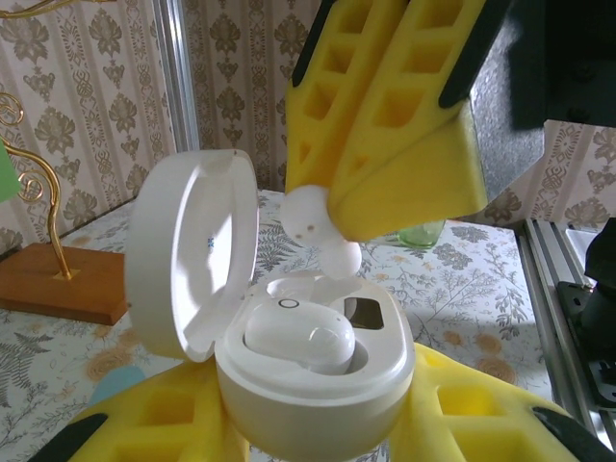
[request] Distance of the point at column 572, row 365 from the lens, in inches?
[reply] Depth: 15.4in.
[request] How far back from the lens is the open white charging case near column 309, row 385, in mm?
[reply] 59mm from the camera.
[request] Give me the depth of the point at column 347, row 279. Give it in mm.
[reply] Somewhere near 103mm.
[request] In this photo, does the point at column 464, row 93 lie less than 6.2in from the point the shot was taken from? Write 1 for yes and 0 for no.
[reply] 1
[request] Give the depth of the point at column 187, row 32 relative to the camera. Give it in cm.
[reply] Close to 75.8cm.
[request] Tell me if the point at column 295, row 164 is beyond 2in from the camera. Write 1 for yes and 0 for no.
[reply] 1
